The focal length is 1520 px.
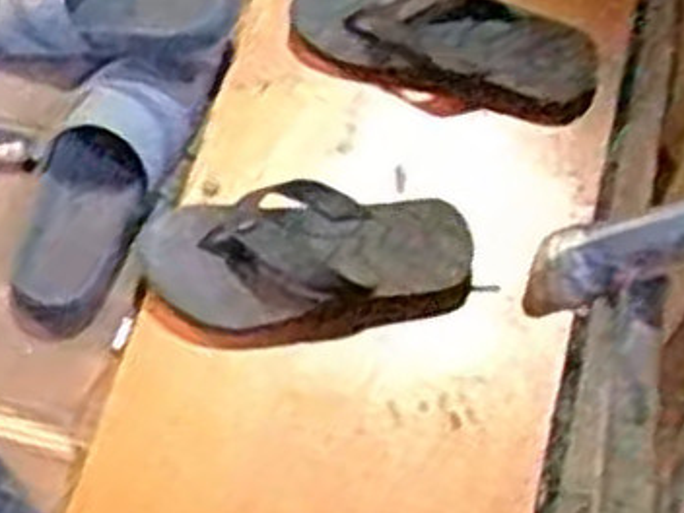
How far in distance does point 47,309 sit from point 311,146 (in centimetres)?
28.9

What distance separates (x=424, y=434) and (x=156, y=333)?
247 mm

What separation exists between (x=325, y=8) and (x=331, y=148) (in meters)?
0.139

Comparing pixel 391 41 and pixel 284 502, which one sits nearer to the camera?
pixel 284 502

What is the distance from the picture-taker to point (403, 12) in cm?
143.5

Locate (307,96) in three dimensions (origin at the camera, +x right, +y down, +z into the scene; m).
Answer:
(-0.032, -0.153, 1.446)

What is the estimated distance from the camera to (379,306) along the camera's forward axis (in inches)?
52.46

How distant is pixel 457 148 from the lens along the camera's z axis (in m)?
1.442

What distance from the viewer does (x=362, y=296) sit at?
133.4 centimetres

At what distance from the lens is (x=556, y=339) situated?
4.294ft

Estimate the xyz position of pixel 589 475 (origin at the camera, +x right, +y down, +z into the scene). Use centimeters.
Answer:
(20.4, 18.0, 128.4)

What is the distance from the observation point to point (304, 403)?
130.7 cm

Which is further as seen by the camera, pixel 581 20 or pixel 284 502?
pixel 581 20

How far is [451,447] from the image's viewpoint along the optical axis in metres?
1.286

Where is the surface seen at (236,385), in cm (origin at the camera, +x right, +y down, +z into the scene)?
(-9.1, 11.1, 131.1)

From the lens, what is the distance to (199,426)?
129.4 cm

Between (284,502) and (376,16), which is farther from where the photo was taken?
(376,16)

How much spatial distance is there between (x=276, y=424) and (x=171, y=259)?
0.174m

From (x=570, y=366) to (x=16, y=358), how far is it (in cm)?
48.3

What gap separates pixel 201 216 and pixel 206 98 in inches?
5.76

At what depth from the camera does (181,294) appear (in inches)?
52.58
